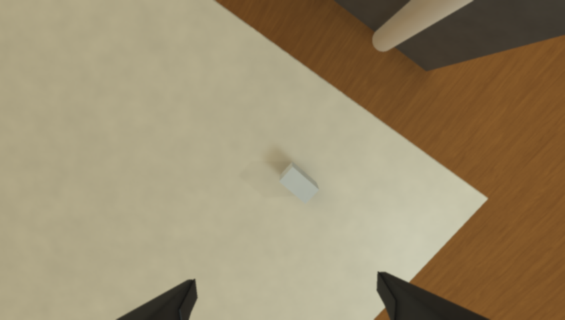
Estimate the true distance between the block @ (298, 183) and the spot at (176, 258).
Approx. 28 centimetres.
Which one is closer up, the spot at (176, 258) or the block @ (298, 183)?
The block @ (298, 183).
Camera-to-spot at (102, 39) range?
Approx. 36 centimetres.
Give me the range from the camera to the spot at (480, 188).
Approx. 104 centimetres.
